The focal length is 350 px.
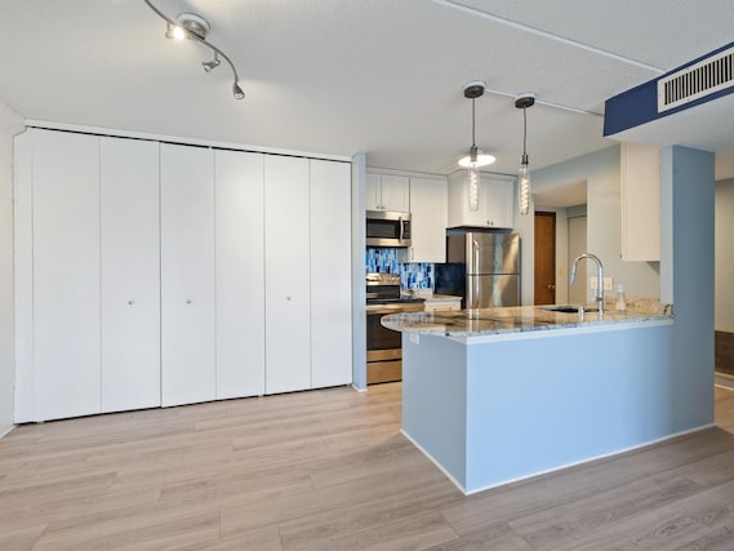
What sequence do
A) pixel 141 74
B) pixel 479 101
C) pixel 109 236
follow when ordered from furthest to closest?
pixel 109 236, pixel 479 101, pixel 141 74

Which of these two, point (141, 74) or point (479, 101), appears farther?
point (479, 101)

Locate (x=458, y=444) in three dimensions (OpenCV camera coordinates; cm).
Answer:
(51, 95, 196)

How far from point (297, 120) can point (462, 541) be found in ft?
9.25

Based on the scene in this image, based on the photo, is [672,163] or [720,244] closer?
[672,163]

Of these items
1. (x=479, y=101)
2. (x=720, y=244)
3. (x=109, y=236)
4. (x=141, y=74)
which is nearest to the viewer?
(x=141, y=74)

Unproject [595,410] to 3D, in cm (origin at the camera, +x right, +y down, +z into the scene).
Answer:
(147, 87, 226)

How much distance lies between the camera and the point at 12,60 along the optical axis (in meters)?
1.86

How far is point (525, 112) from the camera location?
8.35ft

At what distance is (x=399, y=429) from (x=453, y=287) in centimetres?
214

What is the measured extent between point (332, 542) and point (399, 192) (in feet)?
11.2

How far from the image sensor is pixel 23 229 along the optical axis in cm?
262

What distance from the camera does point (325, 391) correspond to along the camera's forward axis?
3.50m

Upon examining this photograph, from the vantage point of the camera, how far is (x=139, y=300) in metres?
2.92

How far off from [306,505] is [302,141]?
277cm

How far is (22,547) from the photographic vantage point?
1504 mm

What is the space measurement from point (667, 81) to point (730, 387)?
339 cm

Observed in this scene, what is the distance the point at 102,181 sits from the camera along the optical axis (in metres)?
2.80

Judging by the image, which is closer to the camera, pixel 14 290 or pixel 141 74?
pixel 141 74

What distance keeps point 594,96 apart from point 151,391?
409 centimetres

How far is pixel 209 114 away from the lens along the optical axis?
2.54 meters

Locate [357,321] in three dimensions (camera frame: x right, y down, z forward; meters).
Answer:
(-0.10, 0.48, 3.55)

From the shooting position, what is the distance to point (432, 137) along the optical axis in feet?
9.99
